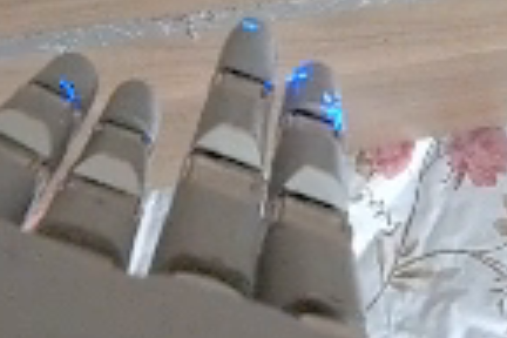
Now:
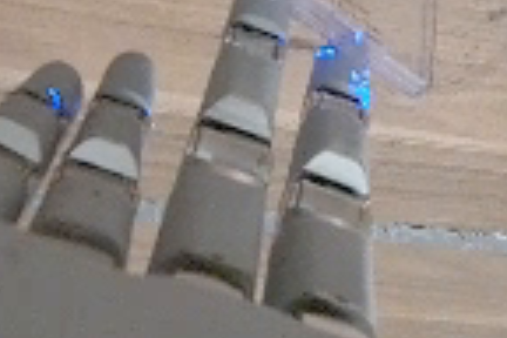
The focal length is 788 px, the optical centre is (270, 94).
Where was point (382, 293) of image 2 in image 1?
[452, 38]
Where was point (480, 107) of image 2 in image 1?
out of view
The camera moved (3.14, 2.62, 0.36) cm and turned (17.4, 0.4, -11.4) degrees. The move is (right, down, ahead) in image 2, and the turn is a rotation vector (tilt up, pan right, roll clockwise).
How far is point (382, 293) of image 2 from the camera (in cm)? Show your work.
In image 1: (452, 38)
Lens distortion: small, but non-square pixels can throw off triangulation
Estimated depth ≈ 46.1 cm
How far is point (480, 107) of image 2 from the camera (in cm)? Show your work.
In image 1: out of view, so can't triangulate
Estimated depth ≈ 33.0 cm
